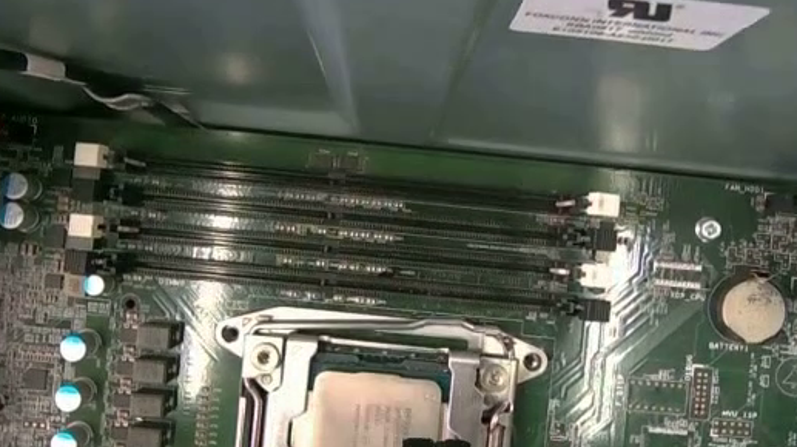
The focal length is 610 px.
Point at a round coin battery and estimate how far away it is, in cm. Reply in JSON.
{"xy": [753, 307], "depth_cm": 18.6}
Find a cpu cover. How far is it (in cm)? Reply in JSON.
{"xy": [287, 418], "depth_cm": 18.2}
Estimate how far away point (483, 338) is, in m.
0.188
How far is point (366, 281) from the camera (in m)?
0.187
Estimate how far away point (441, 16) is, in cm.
8.8
